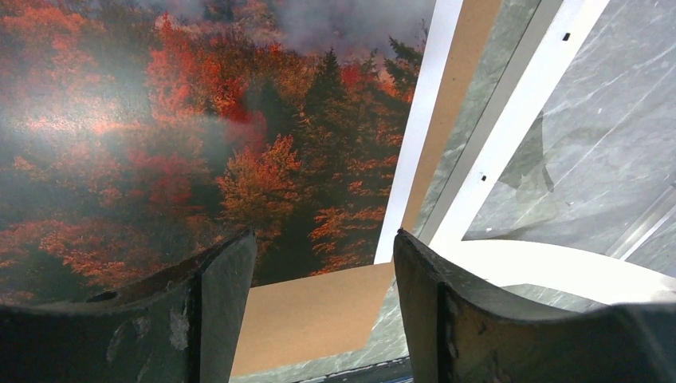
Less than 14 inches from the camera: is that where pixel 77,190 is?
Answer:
Yes.
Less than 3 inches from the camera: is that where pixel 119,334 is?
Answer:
Yes.
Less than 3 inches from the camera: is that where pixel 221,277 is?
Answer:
No.
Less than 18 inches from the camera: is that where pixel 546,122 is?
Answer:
Yes.
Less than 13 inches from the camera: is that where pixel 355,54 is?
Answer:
Yes.
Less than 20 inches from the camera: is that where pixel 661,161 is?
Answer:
Yes.
